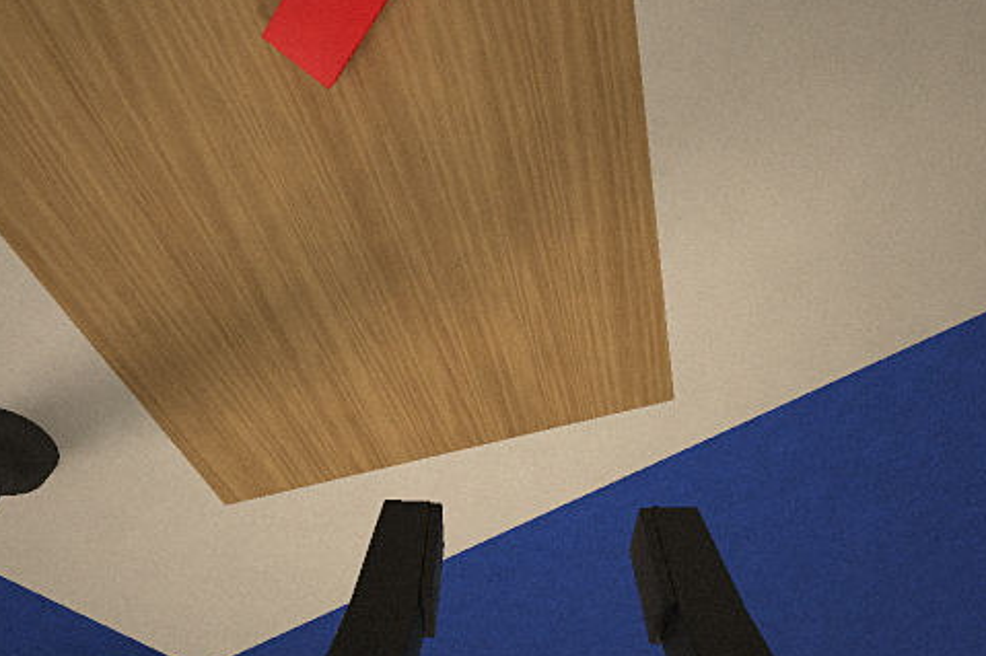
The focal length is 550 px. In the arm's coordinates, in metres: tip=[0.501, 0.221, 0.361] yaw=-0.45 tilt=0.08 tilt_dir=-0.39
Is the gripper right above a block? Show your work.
Block: at (336, 3)
Going straight down, the gripper lands at: (476, 144)
Offset right in the image ≈ -0.075 m
Offset up in the image ≈ 0.080 m
Image right, in the arm's axes = (cos(yaw), sin(yaw)) = (cos(-0.45), sin(-0.45)) = (0.900, -0.435)
Image up, in the arm's axes = (-sin(yaw), cos(yaw)) = (0.435, 0.900)
Move = offset right · image right + offset up · image up = -0.075 · (0.900, -0.435) + 0.080 · (0.435, 0.900) = (-0.033, 0.105) m
New position = tip + move = (0.501, 0.221) + (-0.033, 0.105) = (0.468, 0.326) m
Length of the move = √((-0.033)² + 0.105²) = 0.110 m
Lined up (within 0.02 m)? 0.110 ≥ 0.02, so no
